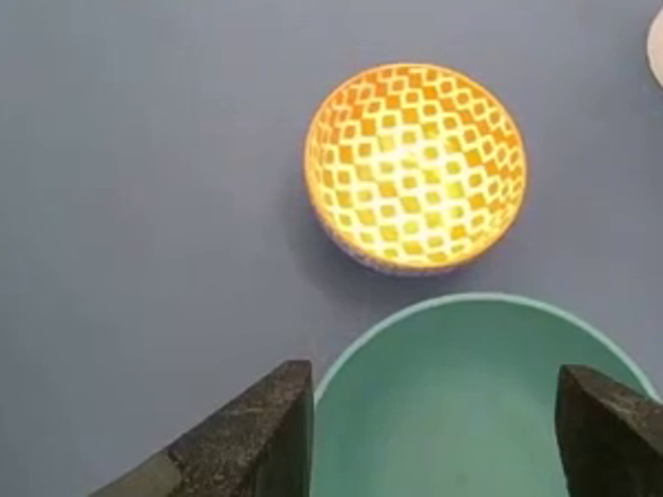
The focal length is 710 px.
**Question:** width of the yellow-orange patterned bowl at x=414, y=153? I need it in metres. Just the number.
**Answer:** 0.119

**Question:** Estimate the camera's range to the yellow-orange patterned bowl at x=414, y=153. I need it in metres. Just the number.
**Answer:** 0.390

